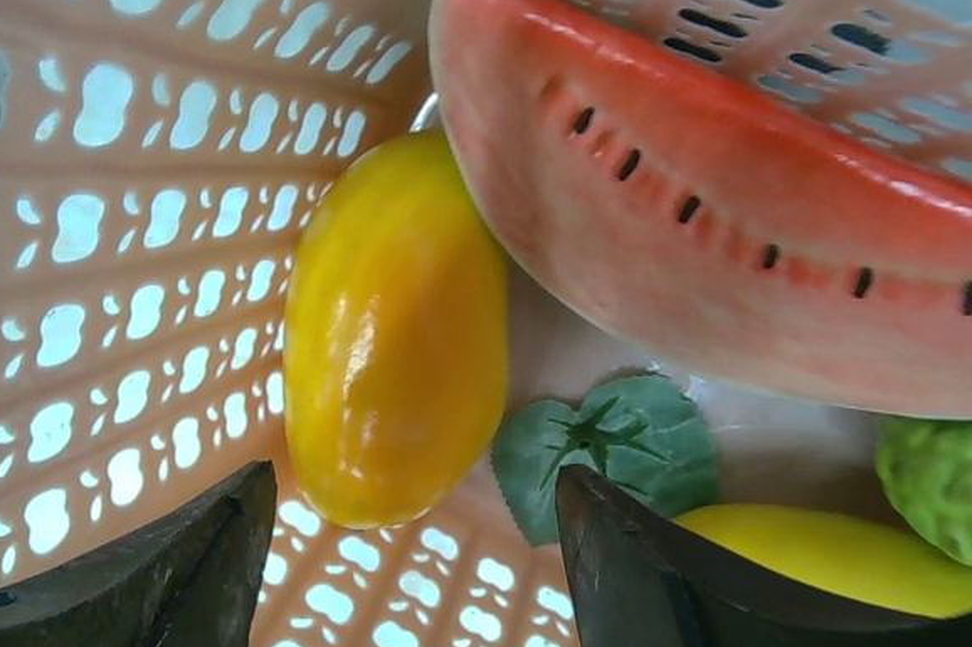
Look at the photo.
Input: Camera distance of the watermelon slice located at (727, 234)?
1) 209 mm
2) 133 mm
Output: 2
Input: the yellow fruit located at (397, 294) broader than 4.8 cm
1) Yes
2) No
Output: 1
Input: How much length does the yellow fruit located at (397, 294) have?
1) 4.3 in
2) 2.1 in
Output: 1
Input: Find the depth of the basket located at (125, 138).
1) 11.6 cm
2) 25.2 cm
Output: 1
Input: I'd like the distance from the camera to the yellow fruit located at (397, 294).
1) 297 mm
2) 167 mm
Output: 2
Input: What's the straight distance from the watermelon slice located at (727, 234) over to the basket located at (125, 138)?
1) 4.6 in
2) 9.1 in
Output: 1
